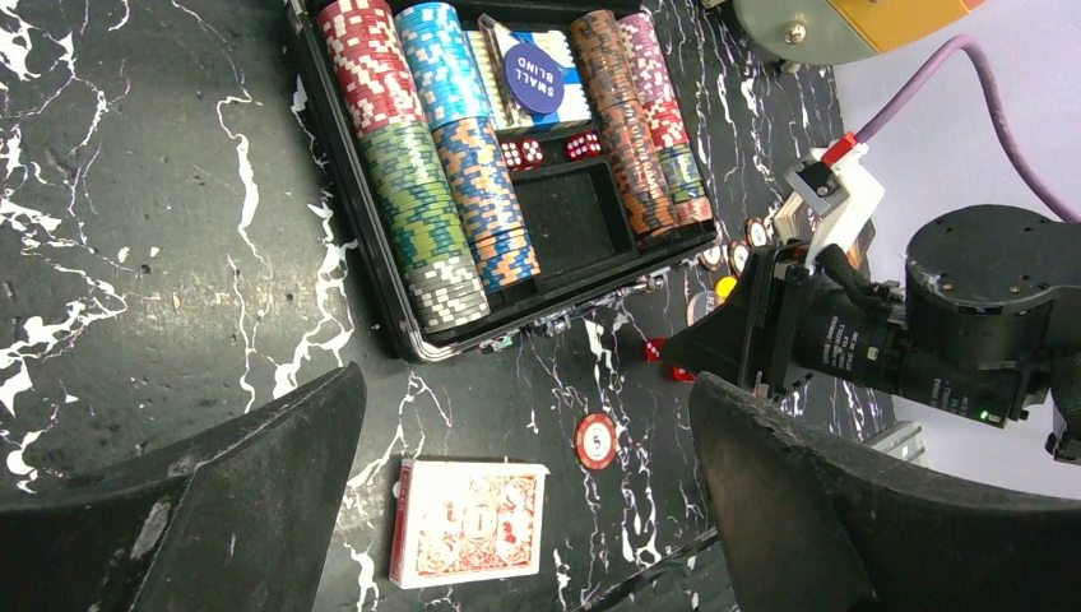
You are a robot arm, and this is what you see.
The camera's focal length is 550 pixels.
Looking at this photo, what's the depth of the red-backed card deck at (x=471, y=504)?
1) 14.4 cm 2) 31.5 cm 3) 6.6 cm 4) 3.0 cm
2) 31.5 cm
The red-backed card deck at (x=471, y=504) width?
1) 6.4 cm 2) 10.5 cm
1) 6.4 cm
